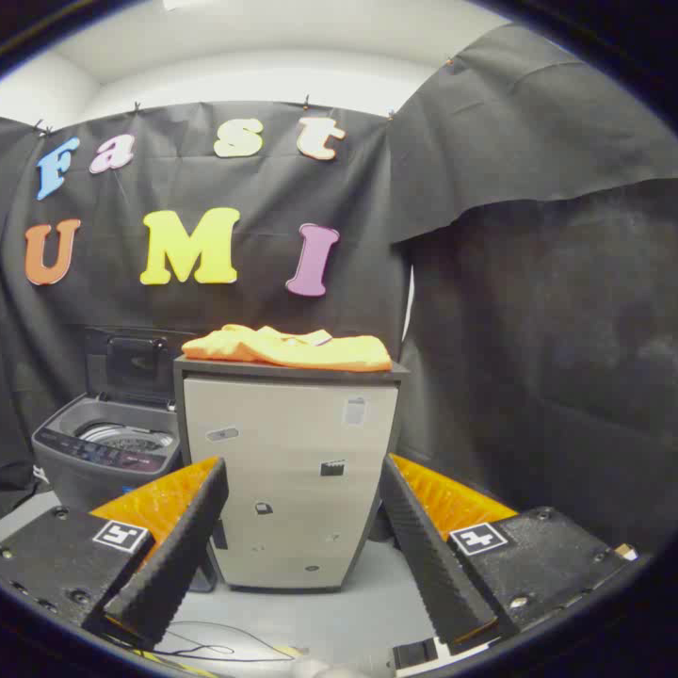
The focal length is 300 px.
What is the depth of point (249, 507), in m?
0.56
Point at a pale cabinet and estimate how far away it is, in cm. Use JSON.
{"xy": [286, 472], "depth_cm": 53.8}
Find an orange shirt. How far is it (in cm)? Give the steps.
Pixel: (289, 347)
Edges: (190, 341), (388, 354)
Span in the image = sqrt((388 - 190)**2 + (354 - 341)**2) = 198 px
Physical span ~ 34.2 cm
Distance = focal length * physical span / span in the image = 300 * 34.2 / 198 = 51.8 cm
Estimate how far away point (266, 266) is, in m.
1.03
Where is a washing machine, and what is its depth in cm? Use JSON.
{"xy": [107, 451], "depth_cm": 50.0}
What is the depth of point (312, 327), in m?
1.10
